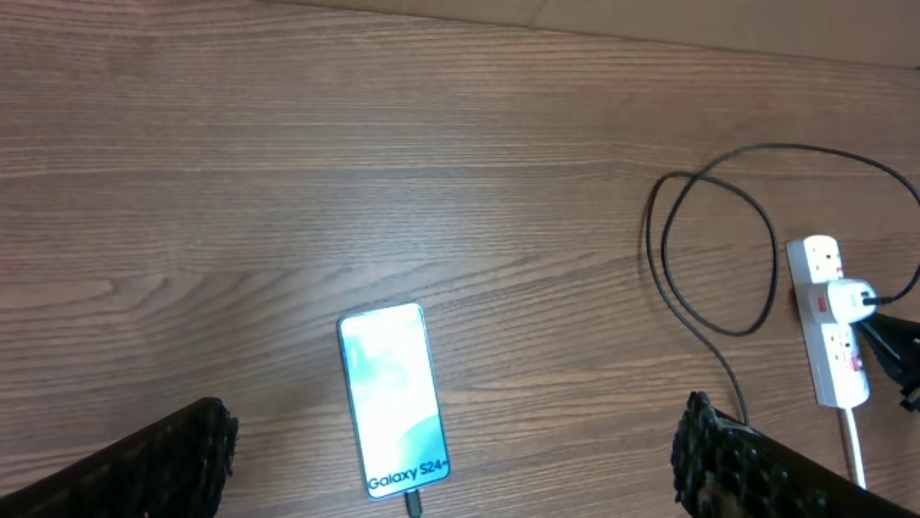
Align with the phone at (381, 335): left or right? Answer in a sentence.
It's left for the phone.
Would the hand remain short of the phone following a 10 centimetres forward move along its axis? (yes/no)
yes
